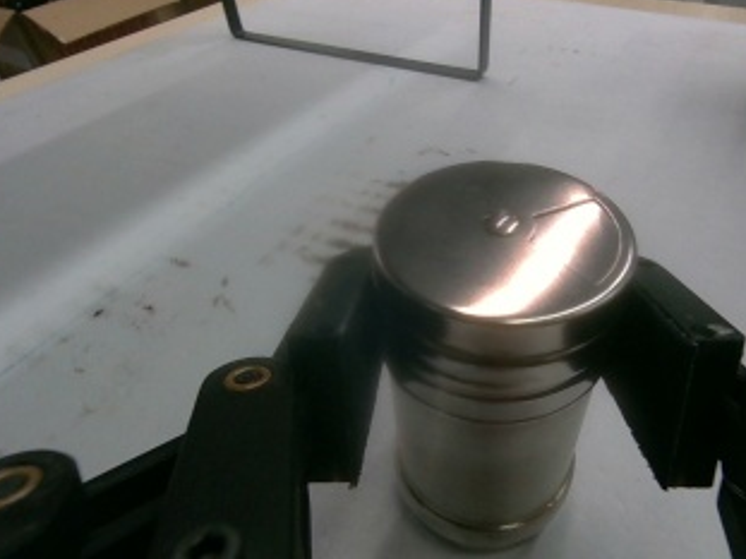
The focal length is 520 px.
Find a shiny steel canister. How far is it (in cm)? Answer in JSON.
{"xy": [504, 257], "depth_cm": 6.5}
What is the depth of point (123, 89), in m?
0.314
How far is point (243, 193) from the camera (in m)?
0.230
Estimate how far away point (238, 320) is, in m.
0.173
